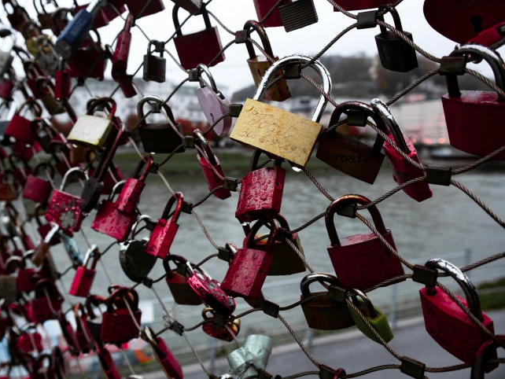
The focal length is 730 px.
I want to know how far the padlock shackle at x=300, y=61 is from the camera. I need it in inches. 21.2 in
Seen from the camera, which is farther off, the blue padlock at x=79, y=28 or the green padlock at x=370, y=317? the blue padlock
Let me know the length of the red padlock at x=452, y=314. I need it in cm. 7.2 cm
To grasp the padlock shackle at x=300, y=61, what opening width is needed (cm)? 4.7 cm
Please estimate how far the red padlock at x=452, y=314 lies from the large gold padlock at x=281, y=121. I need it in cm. 17.1 cm
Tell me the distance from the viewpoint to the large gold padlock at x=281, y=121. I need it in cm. 51.4 cm
